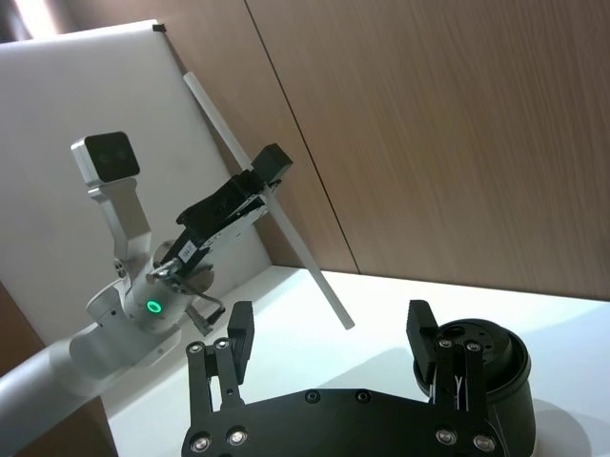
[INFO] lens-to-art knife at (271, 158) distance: not visible
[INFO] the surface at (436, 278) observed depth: 0.62m
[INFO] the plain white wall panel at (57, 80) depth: 0.74m
